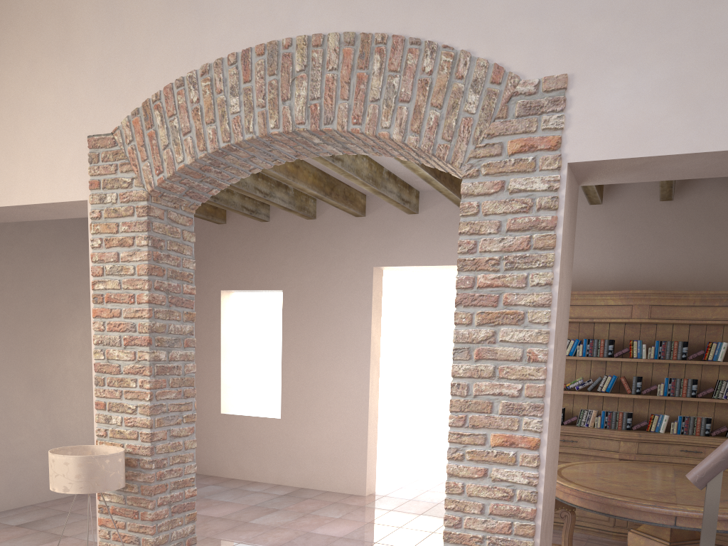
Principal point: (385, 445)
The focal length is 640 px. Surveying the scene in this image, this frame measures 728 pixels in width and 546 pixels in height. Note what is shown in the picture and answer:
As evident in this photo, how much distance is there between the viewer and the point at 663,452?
16.6 ft

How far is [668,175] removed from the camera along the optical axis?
9.12 feet

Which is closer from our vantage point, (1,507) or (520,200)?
(520,200)

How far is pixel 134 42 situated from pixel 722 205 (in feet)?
13.8

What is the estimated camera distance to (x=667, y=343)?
5.03 metres

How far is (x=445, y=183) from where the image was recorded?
492 centimetres

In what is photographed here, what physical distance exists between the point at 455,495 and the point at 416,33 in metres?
2.06

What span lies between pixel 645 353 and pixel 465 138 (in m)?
2.95

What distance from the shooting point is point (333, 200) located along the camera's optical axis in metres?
5.52

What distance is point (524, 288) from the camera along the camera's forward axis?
2.77m

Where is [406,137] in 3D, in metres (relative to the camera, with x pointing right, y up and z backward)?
(0.09, 1.38, -2.90)

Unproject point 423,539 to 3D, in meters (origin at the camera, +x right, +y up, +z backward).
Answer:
(0.29, -0.74, -5.02)

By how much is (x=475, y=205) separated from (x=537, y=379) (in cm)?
80

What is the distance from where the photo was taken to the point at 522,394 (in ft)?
9.27

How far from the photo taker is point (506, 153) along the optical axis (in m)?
2.73

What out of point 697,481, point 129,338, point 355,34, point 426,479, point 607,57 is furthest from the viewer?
point 426,479

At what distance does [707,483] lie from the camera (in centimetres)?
152

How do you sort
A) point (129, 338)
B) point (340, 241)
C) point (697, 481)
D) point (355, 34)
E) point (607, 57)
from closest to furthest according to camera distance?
point (697, 481), point (607, 57), point (355, 34), point (129, 338), point (340, 241)

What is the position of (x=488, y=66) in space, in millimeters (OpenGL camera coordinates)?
(434, 1596, -2716)

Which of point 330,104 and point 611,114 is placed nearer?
point 611,114

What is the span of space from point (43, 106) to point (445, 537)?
3.36 meters

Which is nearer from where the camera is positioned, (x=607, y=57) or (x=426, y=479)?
(x=607, y=57)

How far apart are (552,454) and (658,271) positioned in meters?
2.99
